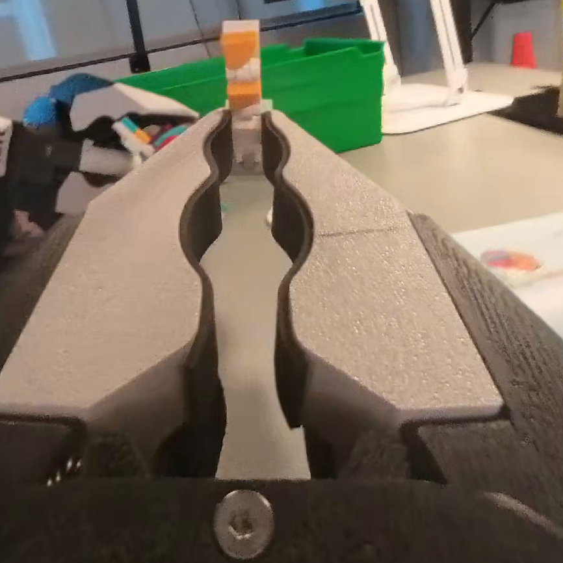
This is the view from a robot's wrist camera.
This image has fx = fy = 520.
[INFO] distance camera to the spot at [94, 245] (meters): 0.088
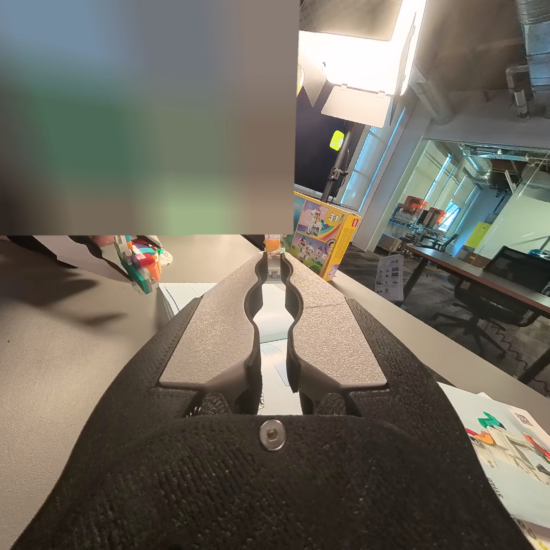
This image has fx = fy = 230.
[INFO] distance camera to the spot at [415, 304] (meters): 2.924
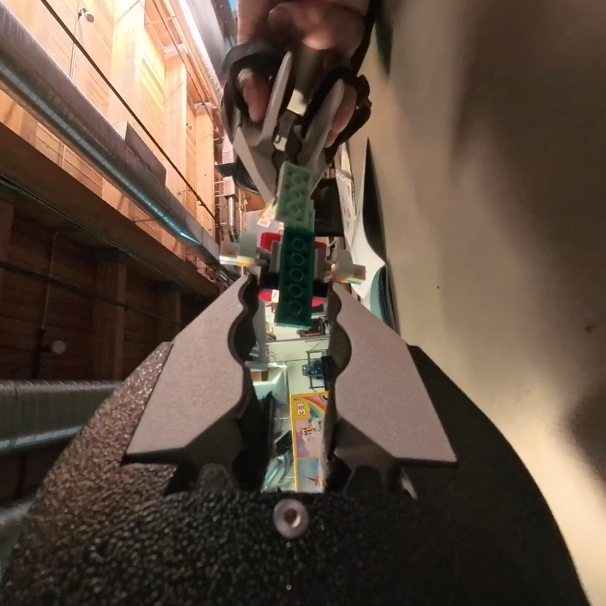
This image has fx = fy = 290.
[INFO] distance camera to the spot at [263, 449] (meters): 0.091
